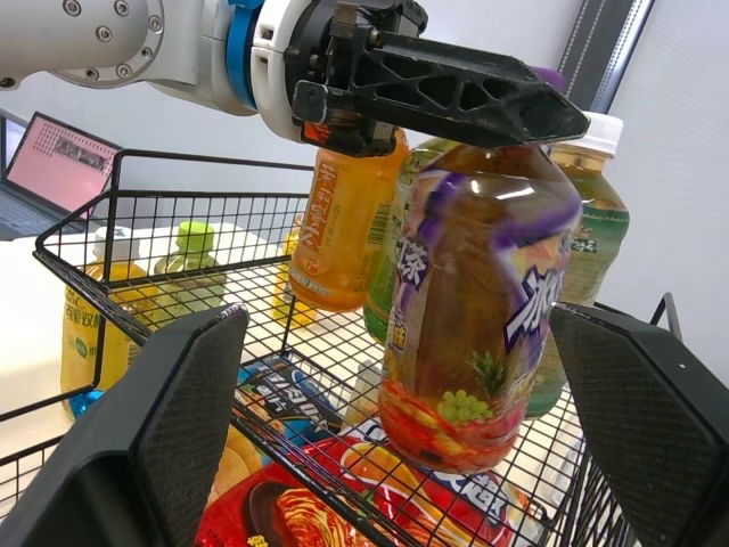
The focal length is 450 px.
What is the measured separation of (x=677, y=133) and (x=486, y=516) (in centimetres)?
61.1

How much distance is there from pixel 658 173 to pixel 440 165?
0.637 meters

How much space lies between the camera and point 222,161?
287 mm

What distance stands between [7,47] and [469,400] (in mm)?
212

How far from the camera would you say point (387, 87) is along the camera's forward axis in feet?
0.478

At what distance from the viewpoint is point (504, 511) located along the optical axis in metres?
0.276

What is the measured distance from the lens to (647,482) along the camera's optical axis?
0.071 meters

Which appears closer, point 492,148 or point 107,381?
point 492,148

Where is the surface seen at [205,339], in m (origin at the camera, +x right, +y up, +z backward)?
(-0.029, -0.011, -0.078)

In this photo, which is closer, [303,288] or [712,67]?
[303,288]

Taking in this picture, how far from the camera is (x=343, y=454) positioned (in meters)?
0.263

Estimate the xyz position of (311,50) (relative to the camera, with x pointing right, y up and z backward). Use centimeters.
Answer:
(-2.1, 8.3, -16.4)

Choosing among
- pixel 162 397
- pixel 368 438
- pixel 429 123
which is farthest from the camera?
pixel 368 438

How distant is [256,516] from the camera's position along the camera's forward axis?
0.227 m

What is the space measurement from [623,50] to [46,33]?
0.709m

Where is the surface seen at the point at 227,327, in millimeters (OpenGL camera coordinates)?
(-28, -10, -89)

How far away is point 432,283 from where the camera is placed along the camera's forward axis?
0.482 feet

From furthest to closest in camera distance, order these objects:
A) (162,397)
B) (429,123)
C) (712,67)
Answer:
(712,67) → (429,123) → (162,397)

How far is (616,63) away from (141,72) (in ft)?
2.211

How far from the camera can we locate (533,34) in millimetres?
693

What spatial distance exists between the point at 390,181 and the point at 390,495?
0.180m

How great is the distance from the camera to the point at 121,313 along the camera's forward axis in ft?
0.621

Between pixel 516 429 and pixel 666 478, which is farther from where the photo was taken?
pixel 516 429
